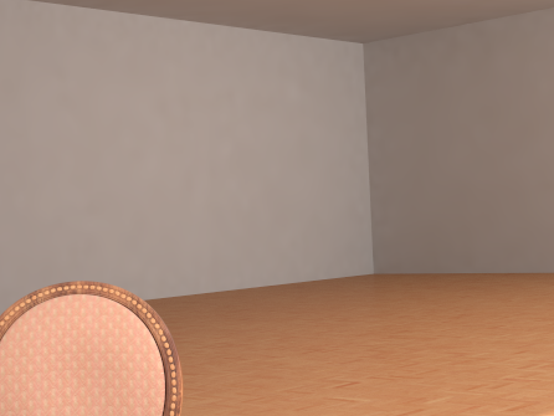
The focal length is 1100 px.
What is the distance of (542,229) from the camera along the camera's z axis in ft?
56.1

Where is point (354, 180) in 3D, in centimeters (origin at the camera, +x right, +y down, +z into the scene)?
(133, -46, 1903)

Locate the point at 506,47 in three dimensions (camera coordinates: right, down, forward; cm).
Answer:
(357, -249, 1747)

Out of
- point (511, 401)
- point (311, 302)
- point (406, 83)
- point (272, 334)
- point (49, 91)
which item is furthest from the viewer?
point (406, 83)

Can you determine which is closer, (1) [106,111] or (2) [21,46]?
(2) [21,46]

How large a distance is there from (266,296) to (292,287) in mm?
1664

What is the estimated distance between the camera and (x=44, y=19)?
14.4 meters

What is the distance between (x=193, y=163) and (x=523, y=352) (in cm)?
907

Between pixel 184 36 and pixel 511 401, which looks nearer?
pixel 511 401

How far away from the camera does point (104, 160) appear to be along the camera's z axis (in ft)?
49.2

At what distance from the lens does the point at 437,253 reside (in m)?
18.4

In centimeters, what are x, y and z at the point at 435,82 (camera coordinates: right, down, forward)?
(260, -205, 1836)

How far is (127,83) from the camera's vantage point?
15359 millimetres

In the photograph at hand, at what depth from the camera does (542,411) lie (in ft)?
18.1

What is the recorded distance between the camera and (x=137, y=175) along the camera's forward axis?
607 inches

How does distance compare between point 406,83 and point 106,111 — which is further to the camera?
point 406,83

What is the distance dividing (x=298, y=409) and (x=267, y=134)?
1176 centimetres

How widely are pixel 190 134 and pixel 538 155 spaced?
5368mm

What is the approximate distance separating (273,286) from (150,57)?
4.03 m

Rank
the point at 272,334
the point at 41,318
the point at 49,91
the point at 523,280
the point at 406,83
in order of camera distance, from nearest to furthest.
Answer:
the point at 41,318 → the point at 272,334 → the point at 49,91 → the point at 523,280 → the point at 406,83

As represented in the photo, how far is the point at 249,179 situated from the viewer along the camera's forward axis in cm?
1708

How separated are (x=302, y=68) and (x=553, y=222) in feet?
15.4

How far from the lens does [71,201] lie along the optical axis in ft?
47.7
